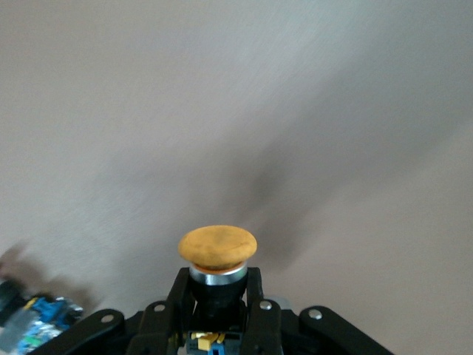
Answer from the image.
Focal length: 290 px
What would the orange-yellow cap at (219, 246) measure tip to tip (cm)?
3.7
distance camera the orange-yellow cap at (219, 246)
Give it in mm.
131
